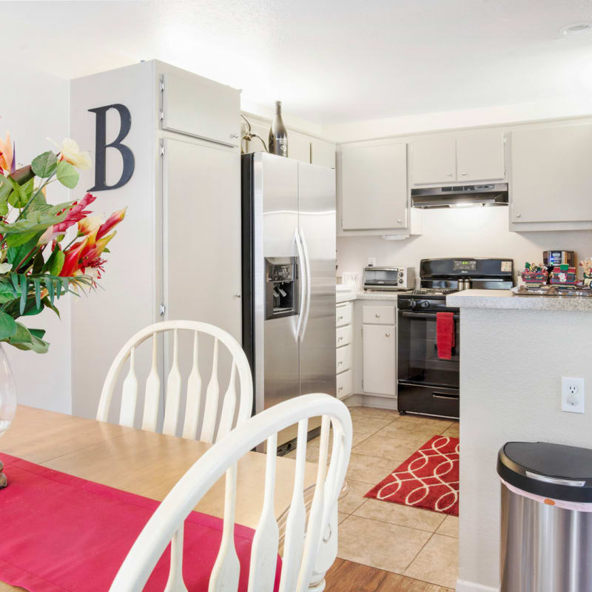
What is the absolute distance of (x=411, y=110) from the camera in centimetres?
481

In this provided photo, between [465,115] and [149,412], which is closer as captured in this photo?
[149,412]

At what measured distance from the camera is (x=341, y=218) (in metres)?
5.09

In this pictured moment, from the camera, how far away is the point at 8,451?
1.34 meters

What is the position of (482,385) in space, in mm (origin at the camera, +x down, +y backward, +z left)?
(305, -2012, -640)

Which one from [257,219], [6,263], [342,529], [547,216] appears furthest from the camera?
[547,216]

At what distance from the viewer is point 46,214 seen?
40.0 inches

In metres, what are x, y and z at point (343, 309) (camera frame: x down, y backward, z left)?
(0.11, -4.62, -0.38)

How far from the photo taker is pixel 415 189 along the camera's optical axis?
480 centimetres

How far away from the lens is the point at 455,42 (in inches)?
130

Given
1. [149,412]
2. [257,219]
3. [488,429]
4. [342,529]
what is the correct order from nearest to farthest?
[149,412]
[488,429]
[342,529]
[257,219]

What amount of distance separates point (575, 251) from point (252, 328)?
268cm

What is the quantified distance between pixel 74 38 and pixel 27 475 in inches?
106

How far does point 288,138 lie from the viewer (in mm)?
4301

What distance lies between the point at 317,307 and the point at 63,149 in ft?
9.89

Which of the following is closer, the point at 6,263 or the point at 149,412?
the point at 6,263

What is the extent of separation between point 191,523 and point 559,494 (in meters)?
1.07

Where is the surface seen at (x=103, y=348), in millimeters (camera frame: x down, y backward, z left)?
(275, -3053, 998)

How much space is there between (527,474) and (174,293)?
1908mm

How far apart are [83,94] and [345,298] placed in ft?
7.79

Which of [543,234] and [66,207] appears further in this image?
[543,234]

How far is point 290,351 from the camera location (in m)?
3.70

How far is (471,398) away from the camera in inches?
80.1
